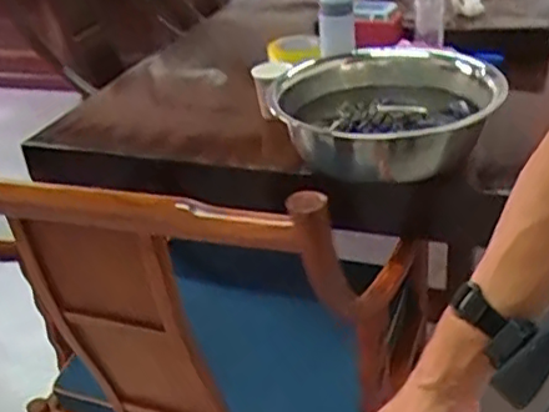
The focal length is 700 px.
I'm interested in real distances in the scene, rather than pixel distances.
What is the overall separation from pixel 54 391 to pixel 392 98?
733 millimetres

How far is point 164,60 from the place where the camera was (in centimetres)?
180.2

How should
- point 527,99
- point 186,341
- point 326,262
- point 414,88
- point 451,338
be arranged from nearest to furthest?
point 451,338 → point 326,262 → point 186,341 → point 414,88 → point 527,99

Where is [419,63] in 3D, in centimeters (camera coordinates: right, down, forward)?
(23.9, -23.5, 115.3)

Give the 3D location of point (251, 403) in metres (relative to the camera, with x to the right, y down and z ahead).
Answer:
(-0.037, 0.316, 1.121)

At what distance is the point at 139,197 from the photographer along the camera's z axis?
27.64 inches

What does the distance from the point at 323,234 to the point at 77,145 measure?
0.871 metres

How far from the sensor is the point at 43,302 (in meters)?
1.070

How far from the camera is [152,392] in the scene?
0.977 m

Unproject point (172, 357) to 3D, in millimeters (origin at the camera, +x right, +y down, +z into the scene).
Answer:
(-127, 189, 873)

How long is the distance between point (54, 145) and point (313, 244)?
0.797 m

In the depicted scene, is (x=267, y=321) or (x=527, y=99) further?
(x=527, y=99)

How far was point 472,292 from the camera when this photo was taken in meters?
0.536

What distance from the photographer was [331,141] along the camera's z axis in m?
1.031

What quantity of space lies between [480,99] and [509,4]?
0.617m

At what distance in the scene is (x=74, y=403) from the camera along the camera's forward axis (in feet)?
3.747

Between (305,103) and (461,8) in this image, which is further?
(461,8)

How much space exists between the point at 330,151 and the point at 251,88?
1.121 metres

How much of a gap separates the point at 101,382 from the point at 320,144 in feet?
1.612

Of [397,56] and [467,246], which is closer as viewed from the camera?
[397,56]

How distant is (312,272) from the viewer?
657mm

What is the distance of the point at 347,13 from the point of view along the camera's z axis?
4.121ft

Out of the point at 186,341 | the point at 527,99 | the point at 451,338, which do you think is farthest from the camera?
the point at 527,99
